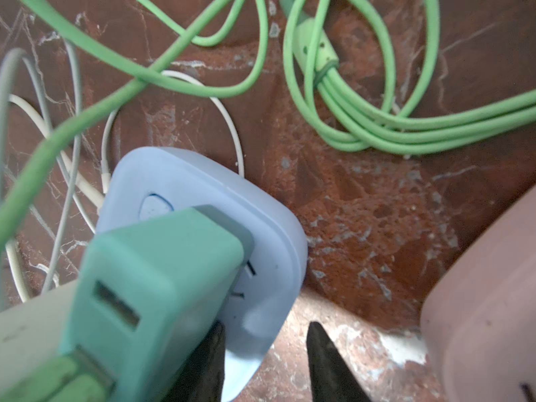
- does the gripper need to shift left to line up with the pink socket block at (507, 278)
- no
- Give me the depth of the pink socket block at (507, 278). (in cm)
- 6.3 centimetres
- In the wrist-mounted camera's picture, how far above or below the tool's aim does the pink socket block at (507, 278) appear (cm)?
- up 4.1 centimetres
